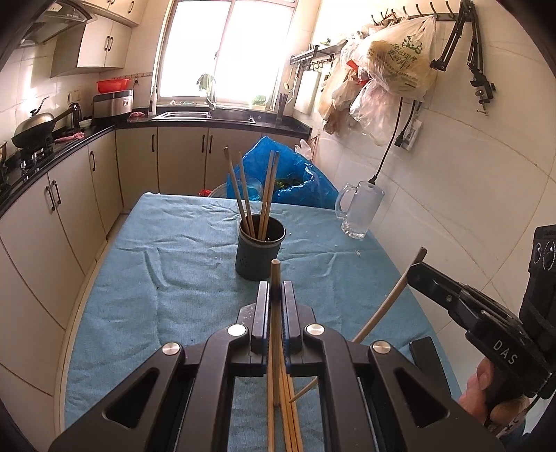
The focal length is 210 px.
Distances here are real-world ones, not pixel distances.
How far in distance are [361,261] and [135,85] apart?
7.109ft

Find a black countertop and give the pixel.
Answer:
(62, 142)

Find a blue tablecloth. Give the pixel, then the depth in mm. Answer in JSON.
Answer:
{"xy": [145, 278], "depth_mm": 332}

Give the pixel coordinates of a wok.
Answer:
(33, 127)

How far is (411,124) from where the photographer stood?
546mm

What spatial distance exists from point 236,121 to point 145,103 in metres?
0.984

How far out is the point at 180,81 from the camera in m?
1.458

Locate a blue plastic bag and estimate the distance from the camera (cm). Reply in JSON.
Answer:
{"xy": [295, 174], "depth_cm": 88.9}

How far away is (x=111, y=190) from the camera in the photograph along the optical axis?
47.64 inches

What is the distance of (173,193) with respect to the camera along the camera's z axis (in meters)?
1.496

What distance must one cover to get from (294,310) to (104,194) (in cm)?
160.5

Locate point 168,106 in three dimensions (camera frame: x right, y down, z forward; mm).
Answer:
(-955, -1123, 1481)

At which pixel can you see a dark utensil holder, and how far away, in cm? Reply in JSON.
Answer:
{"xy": [260, 249], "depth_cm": 34.5}

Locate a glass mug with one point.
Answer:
(357, 211)

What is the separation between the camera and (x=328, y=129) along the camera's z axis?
1034mm

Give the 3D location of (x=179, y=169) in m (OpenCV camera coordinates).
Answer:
(-0.701, -0.460, 1.391)

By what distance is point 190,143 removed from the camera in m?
1.288

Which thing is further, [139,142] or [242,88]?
[242,88]

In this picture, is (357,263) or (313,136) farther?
(313,136)

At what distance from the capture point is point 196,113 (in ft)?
4.769

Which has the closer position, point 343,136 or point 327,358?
point 327,358

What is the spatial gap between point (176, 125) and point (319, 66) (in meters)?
1.088

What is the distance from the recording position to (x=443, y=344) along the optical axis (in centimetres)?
40.1
